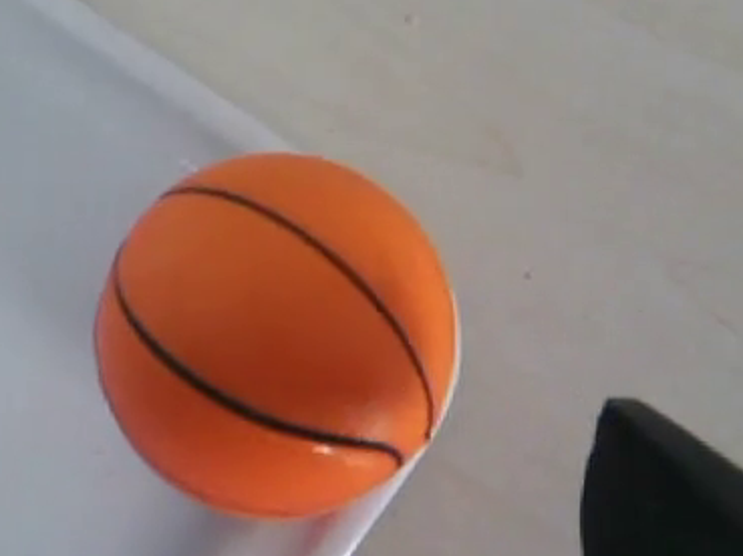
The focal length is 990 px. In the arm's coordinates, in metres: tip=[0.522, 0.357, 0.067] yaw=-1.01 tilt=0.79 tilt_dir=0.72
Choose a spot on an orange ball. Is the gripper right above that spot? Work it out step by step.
Orange ball: at (276, 335)
Going straight down, the gripper lands at: (300, 504)
Gap right in the image ≈ -0.002 m
Gap up in the image ≈ 0.021 m
Image right, in the arm's axes = (cos(yaw), sin(yaw)) = (cos(-1.01), sin(-1.01)) = (0.532, -0.847)
Image up, in the arm's axes = (-sin(yaw), cos(yaw)) = (0.847, 0.532)
Move = gap right × image right + gap up × image up = -0.002 × (0.532, -0.847) + 0.021 × (0.847, 0.532) = (0.017, 0.013) m
Goal = tip + move = (0.522, 0.357) + (0.017, 0.013) = (0.539, 0.370) m
Distance to move = √(0.017² + 0.013²) = 0.021 m
Lined up (within 0.02 m)? 0.021 ≥ 0.02, so no
